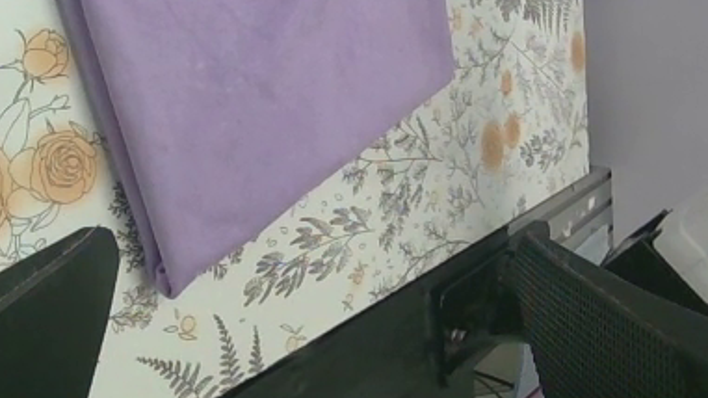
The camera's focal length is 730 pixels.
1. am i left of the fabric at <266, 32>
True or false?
false
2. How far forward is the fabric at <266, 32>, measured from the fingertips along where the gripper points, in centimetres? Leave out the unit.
16.8
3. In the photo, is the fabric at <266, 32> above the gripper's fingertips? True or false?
true
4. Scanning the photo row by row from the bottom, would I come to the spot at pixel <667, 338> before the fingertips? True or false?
true
